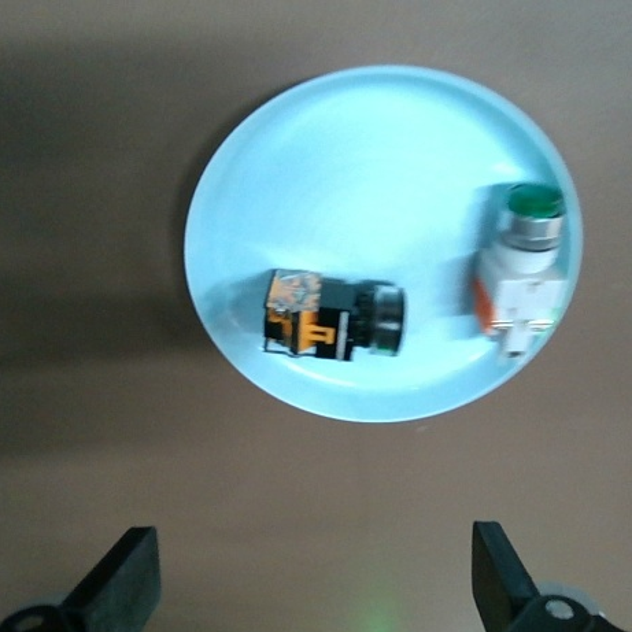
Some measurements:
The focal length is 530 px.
estimated width of the blue plate:
7 inches
the orange switch at (331, 317) → the white-and-green component at (521, 272) length:
3 inches
